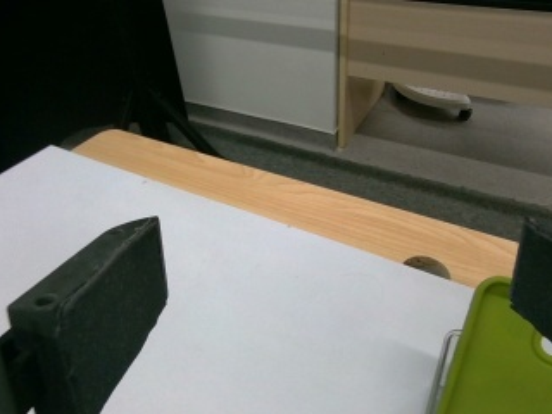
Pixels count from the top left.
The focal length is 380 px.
Q1. Estimate how far from the lens the surface at (x=340, y=250) is. In mm, please.
A1. 375 mm

Q2. In the actual world, the surface at (x=478, y=25) is how far from the surface at (x=121, y=164)? In mm, please.
A2. 1081 mm

Q3. Looking at this photo, what's the depth of the surface at (x=478, y=25)? In mm, please.
A3. 1066 mm

Q4. Distance of the surface at (x=180, y=371) from the lens? In mm, please.
A4. 301 mm

Q5. I'm wondering how far the surface at (x=340, y=250) is from the surface at (x=428, y=263). In mm, please.
A5. 95 mm

